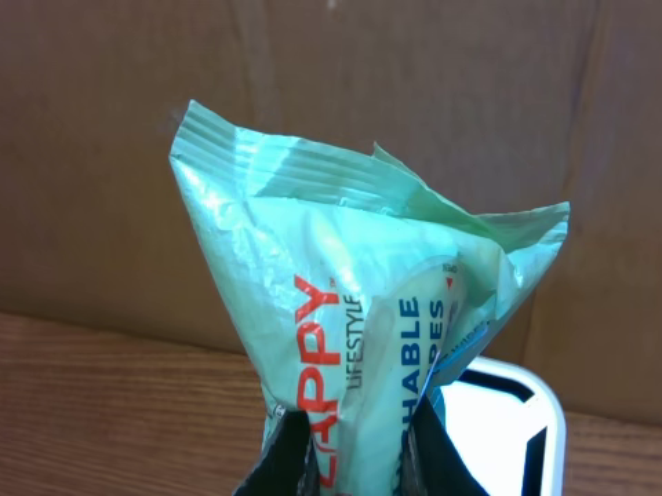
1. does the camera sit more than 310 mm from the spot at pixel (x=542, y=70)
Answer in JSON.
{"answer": false}
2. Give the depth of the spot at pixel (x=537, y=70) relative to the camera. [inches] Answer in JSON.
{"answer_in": 6.7}
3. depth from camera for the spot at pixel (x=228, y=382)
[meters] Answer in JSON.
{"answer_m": 0.308}
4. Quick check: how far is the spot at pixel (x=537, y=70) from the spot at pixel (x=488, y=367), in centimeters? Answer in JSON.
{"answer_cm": 12.3}
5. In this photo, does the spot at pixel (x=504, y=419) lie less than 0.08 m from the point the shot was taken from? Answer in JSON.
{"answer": false}
